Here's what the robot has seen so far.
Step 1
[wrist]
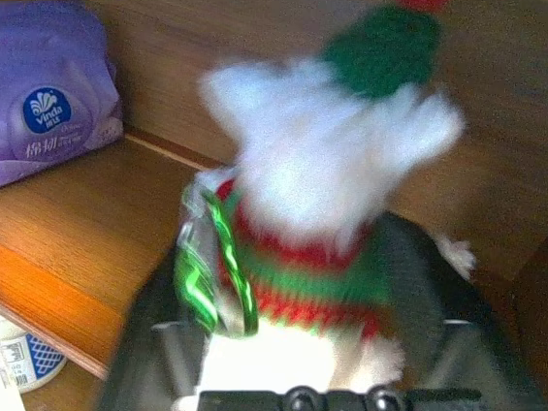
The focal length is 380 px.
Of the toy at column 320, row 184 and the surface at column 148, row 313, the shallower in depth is the surface at column 148, row 313.
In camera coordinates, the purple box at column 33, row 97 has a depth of 229 mm.
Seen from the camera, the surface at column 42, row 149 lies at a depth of 245 mm.
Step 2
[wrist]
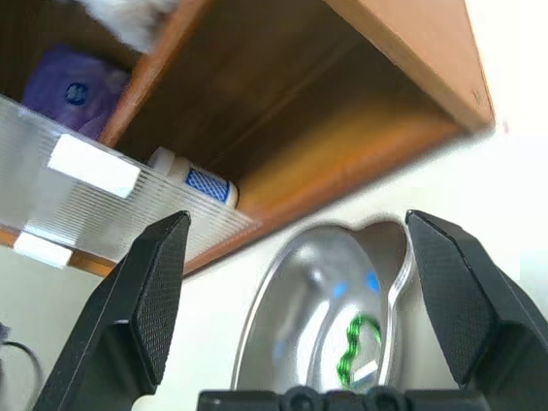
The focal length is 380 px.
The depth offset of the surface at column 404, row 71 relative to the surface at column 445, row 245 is 101 mm.
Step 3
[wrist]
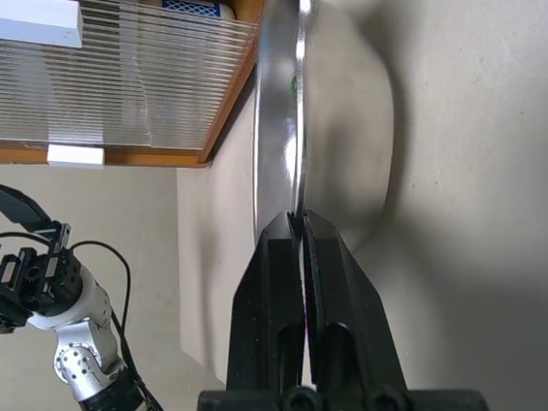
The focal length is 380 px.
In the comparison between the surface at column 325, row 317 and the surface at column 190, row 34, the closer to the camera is the surface at column 325, row 317.
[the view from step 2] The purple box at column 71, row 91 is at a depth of 418 mm.
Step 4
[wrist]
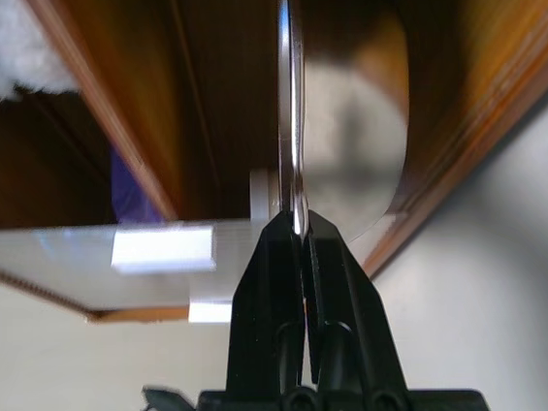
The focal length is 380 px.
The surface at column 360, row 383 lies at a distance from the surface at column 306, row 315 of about 17 mm.
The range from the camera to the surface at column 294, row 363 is 76 mm.
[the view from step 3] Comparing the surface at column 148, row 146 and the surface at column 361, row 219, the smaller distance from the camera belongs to the surface at column 361, row 219.
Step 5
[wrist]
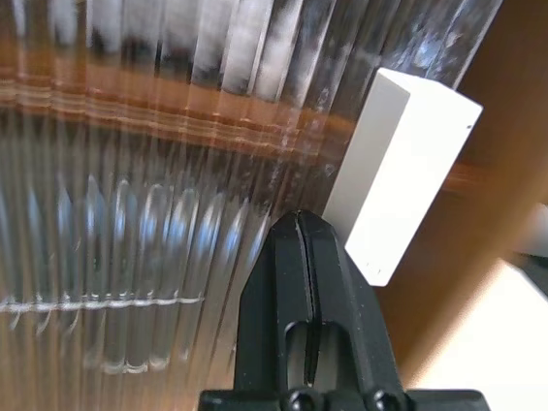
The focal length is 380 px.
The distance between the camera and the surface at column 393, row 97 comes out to 81 mm.
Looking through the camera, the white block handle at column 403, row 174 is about 85 mm away.
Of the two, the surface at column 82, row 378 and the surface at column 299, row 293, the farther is the surface at column 82, row 378.
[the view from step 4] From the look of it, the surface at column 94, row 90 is 153 mm from the camera.
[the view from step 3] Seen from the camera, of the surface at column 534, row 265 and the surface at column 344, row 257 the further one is the surface at column 534, row 265.
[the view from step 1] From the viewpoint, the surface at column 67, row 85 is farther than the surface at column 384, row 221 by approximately 144 mm.
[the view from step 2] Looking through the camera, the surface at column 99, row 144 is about 275 mm away.
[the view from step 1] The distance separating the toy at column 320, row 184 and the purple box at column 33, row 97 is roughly 217 mm.
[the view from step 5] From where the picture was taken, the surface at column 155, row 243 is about 115 mm away.
